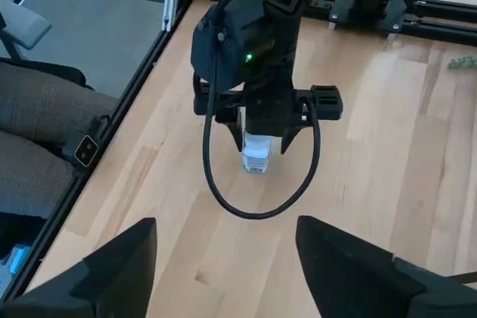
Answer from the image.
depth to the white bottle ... 460mm
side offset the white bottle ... right: 65mm
